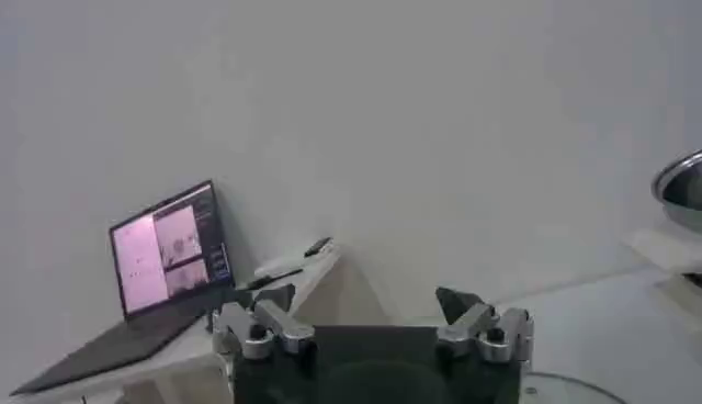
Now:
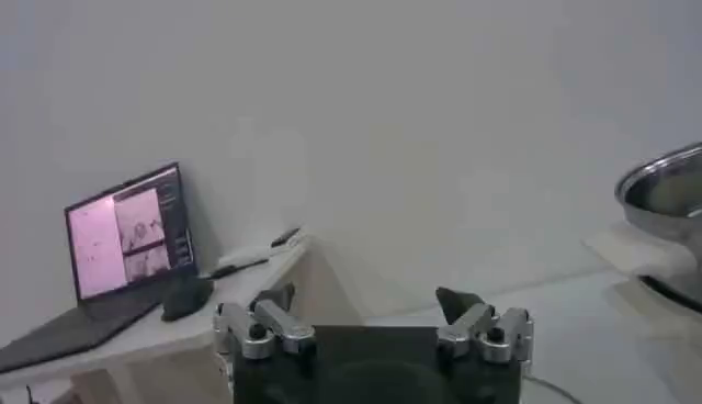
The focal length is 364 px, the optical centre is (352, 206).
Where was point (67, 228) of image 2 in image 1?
[112, 247]
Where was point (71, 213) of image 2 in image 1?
[115, 232]
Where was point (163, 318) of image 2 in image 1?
[207, 330]
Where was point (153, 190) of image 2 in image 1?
[189, 207]
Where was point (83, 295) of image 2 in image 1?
[129, 310]
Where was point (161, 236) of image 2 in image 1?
[199, 250]
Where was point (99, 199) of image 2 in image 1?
[140, 217]
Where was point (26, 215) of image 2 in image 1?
[76, 236]
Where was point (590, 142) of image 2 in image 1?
[622, 137]
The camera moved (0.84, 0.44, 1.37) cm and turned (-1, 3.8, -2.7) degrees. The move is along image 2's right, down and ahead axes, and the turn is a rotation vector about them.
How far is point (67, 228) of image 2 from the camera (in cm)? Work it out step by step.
In image 1: (112, 247)
Lens distortion: small
Without the rotation = (112, 247) rotated by (1, -3.8, 2.7) degrees = (75, 230)
Parallax in x = 75 - 67 = 8 px, too small to triangulate
Depth ≈ 88.6 cm
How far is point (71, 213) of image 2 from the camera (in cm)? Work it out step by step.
In image 1: (115, 232)
Lens distortion: small
Without the rotation = (115, 232) rotated by (1, -3.8, 2.7) degrees = (78, 214)
Parallax in x = 78 - 71 = 7 px, too small to triangulate
Depth ≈ 88.4 cm
